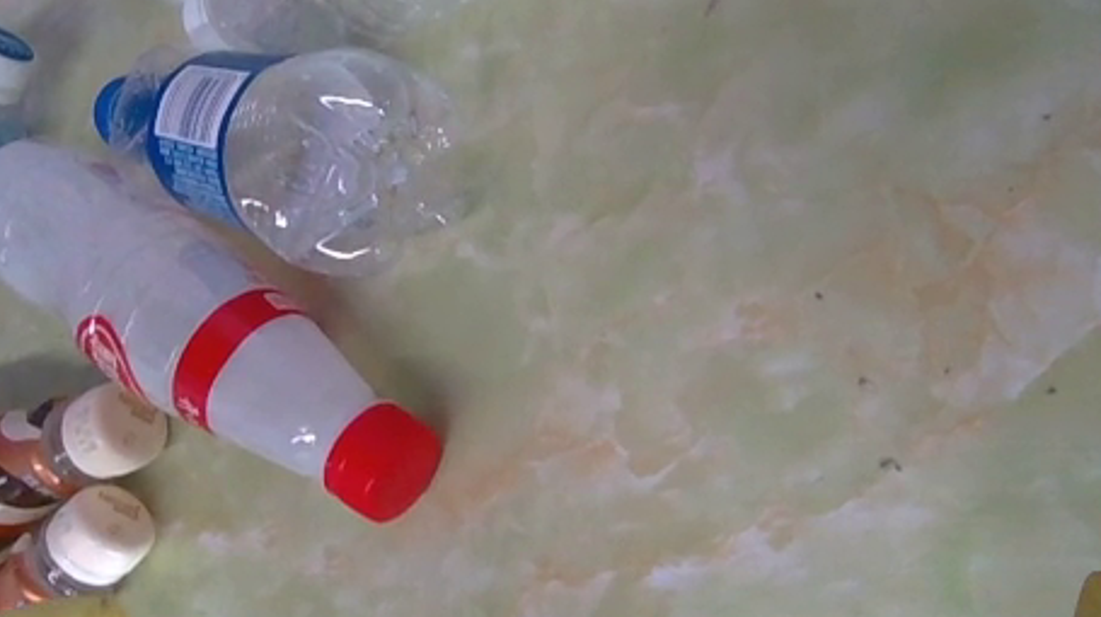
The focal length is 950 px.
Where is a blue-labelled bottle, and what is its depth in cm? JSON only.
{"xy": [315, 151], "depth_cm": 25.2}
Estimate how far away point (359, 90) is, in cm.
25.6
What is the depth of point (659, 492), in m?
0.238
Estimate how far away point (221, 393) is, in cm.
27.1
